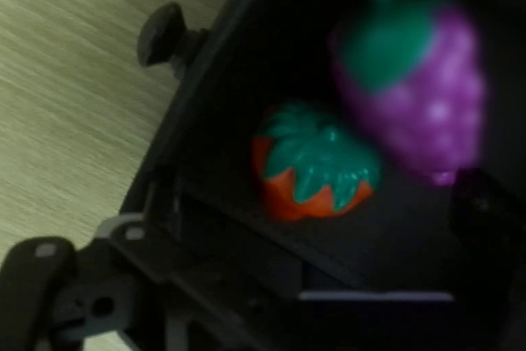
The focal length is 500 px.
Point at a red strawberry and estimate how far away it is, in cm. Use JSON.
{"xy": [315, 176], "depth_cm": 16.8}
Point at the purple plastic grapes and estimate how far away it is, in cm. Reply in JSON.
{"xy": [431, 98], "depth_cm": 14.4}
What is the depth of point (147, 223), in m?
0.12
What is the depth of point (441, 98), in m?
0.14
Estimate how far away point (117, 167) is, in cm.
23.2
